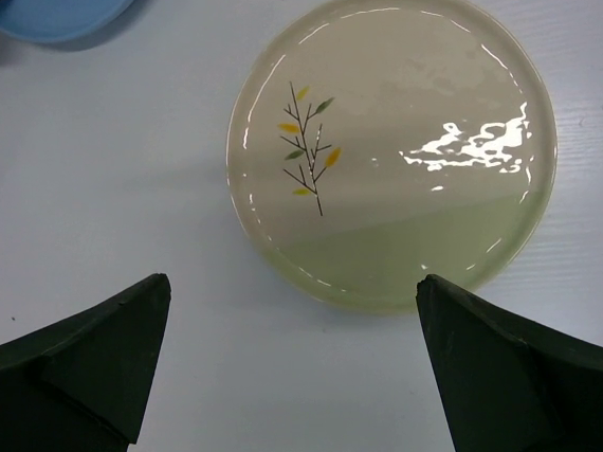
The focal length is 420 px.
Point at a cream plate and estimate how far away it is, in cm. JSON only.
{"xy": [391, 134], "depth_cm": 27.2}
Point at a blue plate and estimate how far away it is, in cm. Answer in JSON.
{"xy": [60, 2], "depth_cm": 31.5}
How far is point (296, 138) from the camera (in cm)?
28.7
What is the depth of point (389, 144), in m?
0.273
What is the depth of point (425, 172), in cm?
27.0
